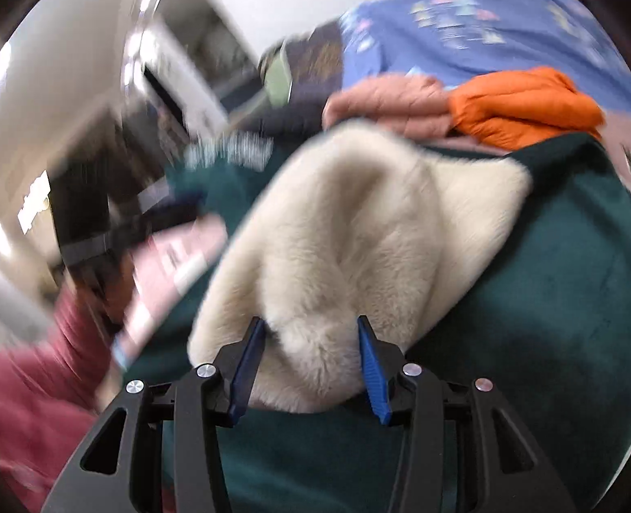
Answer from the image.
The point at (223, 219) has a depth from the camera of 441 millimetres.
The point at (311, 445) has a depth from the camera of 136 millimetres.
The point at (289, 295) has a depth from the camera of 107 millimetres.
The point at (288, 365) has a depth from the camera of 107 millimetres.
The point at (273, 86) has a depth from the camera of 1206 millimetres.
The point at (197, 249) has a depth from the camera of 426 millimetres.
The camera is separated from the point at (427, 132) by 294 millimetres.
